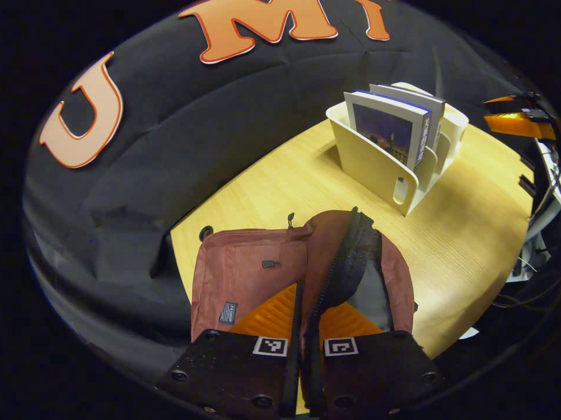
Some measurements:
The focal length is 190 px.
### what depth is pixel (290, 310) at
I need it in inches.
3.9 inches

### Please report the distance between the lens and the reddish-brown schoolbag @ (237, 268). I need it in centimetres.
31.1 centimetres

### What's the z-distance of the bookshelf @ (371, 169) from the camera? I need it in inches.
13.0 inches

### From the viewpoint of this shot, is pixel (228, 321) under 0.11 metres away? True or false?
false

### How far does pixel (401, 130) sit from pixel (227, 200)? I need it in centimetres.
48.8 centimetres

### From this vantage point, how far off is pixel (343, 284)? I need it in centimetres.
11.3 centimetres

